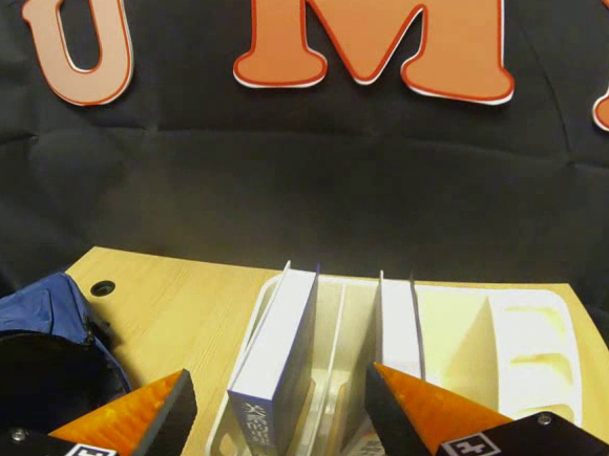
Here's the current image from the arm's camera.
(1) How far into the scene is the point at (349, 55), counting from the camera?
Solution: 359 mm
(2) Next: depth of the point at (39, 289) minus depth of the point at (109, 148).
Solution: -102 mm
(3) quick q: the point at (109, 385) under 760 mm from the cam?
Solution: yes
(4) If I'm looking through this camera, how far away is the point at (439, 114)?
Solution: 397 mm
